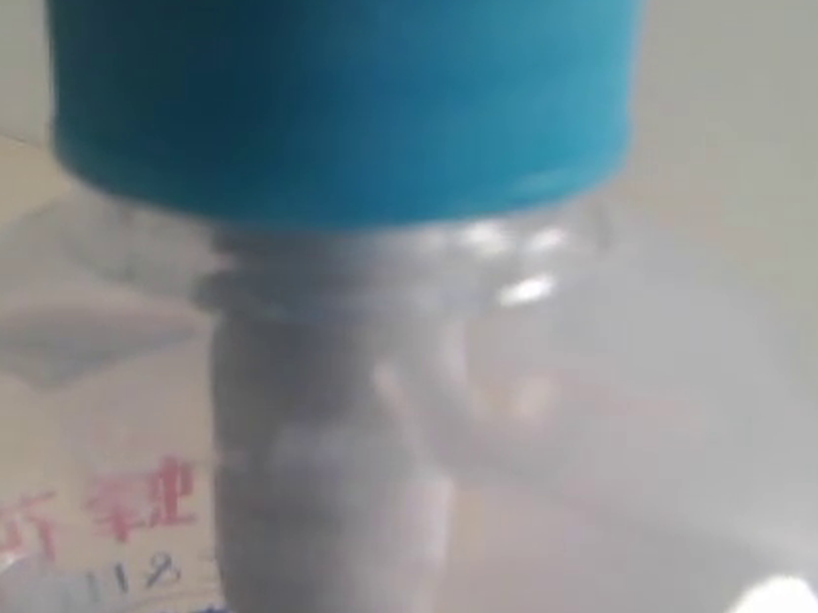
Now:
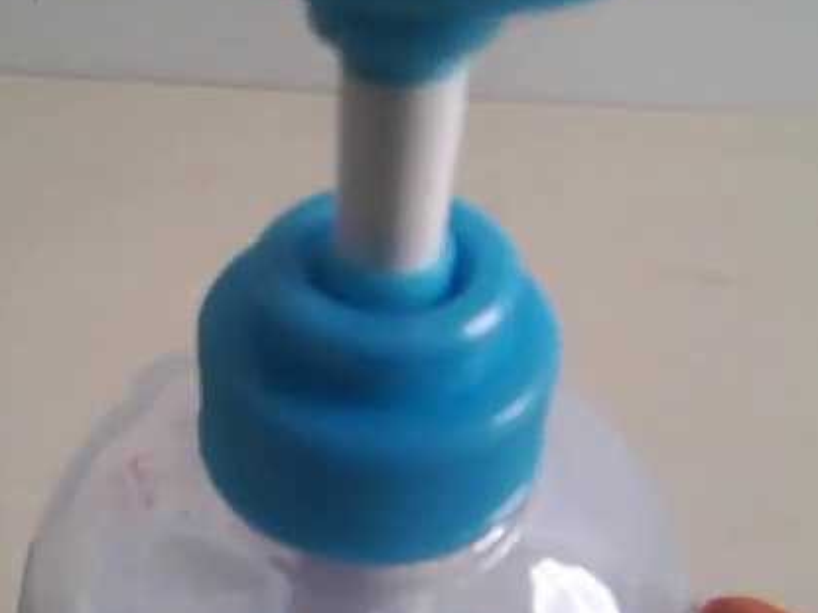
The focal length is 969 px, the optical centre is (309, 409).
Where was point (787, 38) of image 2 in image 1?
out of view
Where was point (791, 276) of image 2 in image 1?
out of view
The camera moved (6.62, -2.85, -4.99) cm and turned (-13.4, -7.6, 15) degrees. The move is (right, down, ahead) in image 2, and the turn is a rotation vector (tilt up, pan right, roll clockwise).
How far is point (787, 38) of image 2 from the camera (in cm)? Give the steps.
In image 1: out of view, so can't triangulate
Depth by eye ~ 49.1 cm
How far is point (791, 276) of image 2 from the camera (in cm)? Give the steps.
In image 1: out of view, so can't triangulate
Depth by eye ~ 41.7 cm
